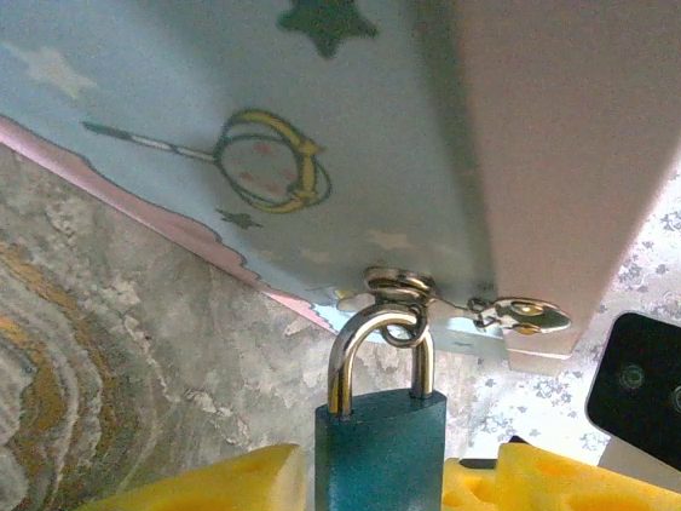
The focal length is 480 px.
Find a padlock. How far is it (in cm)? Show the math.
Position in the image: (380, 441)
Opposite edges: (315, 426), (443, 430)
Size in the image = √((443 − 315)² + (430 − 426)²) = 128 px
Physical size ≈ 2.6 cm
Depth = focal length × physical size / size in the image = 480 × 2.6 / 128 = 9.8 cm
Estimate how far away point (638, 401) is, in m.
0.15
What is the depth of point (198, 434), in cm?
10.2
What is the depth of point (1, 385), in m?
0.06
